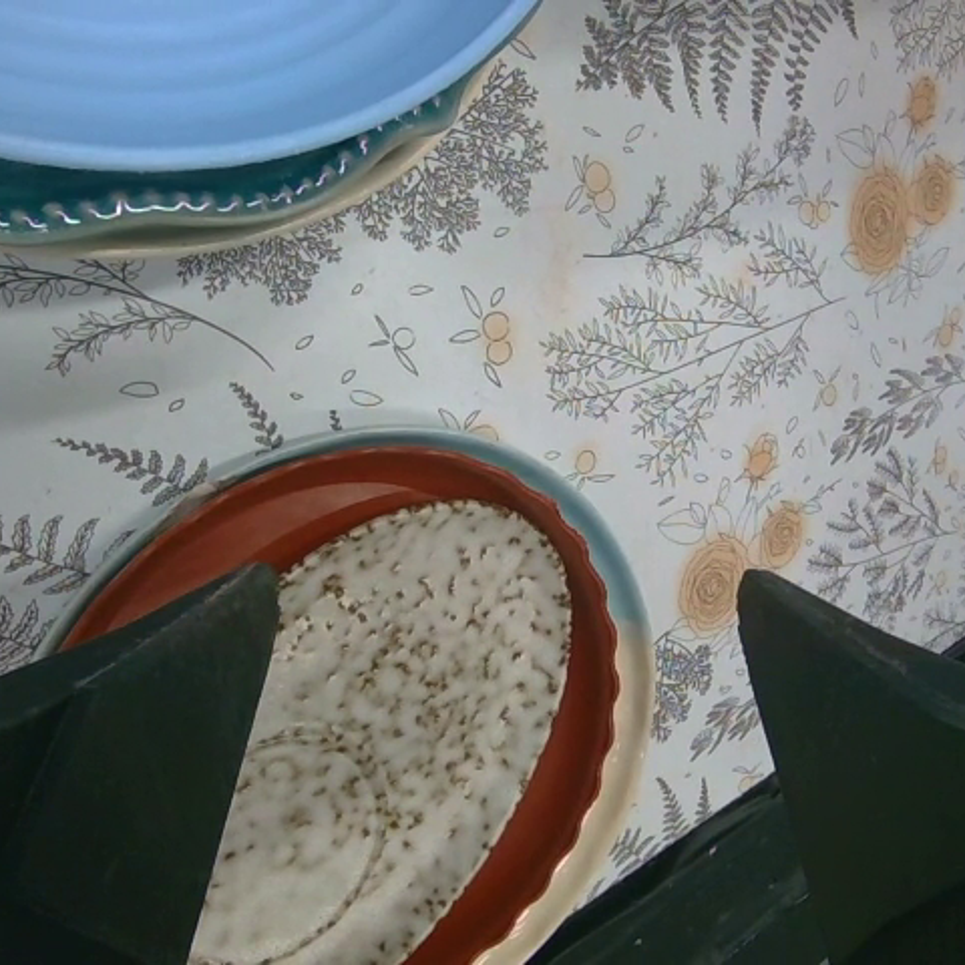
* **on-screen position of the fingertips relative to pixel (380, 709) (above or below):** above
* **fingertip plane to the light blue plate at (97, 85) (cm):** 4.7
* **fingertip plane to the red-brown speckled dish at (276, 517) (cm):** 4.3
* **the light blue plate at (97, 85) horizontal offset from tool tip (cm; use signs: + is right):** -6.5
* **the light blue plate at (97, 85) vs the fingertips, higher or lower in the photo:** higher
